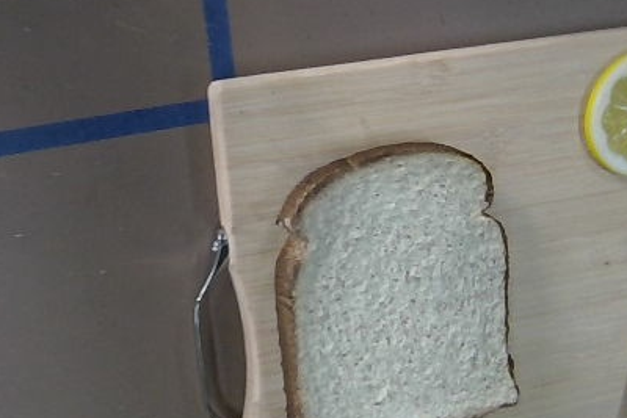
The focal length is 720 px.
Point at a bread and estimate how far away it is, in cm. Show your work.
Location: (392, 266)
Edges: (277, 310), (506, 285)
Size in pixels = √((506 − 277)² + (310 − 285)²) = 230 px
Actual size ≈ 10.6 cm
Distance from the camera = focal length × actual size ÷ size in pixels = 720 × 10.6 ÷ 230 = 33.2 cm
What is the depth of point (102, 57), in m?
0.29
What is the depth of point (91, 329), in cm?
31.9
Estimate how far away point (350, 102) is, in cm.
30.4
